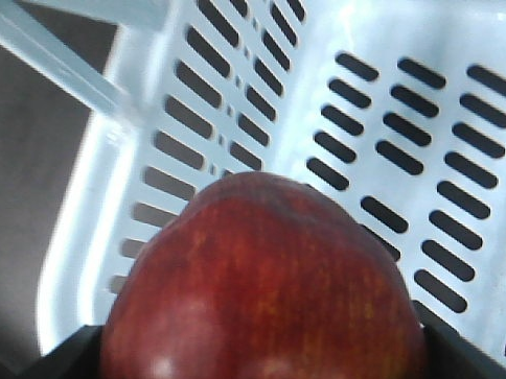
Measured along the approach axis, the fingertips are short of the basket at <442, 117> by 0.22 m.
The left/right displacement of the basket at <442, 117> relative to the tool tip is 0.11 m right.
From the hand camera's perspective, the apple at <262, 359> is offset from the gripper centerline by 0.02 m up.
